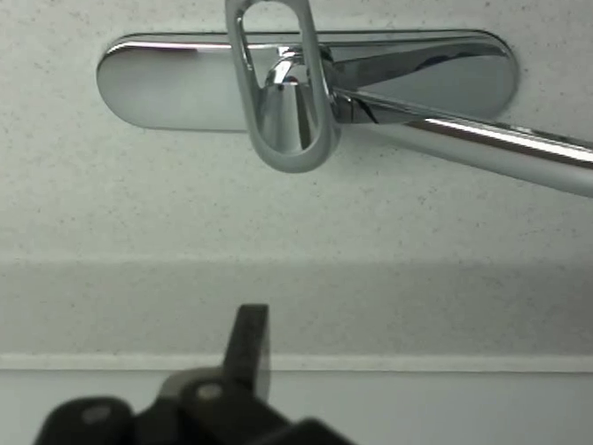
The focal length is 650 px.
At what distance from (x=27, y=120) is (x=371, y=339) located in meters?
0.263

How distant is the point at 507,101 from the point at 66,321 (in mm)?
313

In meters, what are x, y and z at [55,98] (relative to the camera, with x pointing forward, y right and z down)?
(0.420, -0.153, -0.078)

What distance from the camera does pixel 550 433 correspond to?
0.356 m

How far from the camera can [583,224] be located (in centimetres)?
44.8

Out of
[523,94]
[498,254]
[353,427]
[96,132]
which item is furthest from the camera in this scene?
[498,254]

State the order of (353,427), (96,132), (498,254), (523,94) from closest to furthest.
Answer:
(353,427)
(523,94)
(96,132)
(498,254)

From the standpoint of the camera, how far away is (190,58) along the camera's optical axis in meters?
0.390

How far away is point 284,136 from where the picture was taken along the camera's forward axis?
310mm

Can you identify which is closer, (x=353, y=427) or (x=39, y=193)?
(x=353, y=427)

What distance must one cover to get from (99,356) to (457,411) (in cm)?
21.8

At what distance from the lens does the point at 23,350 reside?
1.334 feet

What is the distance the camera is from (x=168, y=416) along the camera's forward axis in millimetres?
115

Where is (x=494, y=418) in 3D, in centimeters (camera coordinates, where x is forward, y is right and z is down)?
(36.8, 11.4, 11.3)

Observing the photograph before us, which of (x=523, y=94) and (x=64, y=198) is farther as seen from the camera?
(x=64, y=198)

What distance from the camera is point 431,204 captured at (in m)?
0.446

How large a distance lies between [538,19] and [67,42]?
278 mm

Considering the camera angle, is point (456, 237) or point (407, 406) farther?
point (456, 237)

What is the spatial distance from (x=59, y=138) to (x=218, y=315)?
0.514 ft

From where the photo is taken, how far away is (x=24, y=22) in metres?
0.395

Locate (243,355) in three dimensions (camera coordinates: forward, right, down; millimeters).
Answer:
(130, -11, 27)

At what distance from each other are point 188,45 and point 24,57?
0.344 ft

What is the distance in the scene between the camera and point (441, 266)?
46.5 cm
